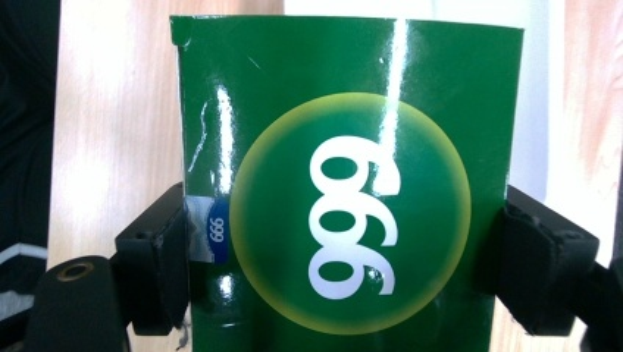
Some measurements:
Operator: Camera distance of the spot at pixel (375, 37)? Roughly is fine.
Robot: Approx. 3 inches
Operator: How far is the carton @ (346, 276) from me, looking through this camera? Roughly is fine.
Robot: Approx. 3 inches
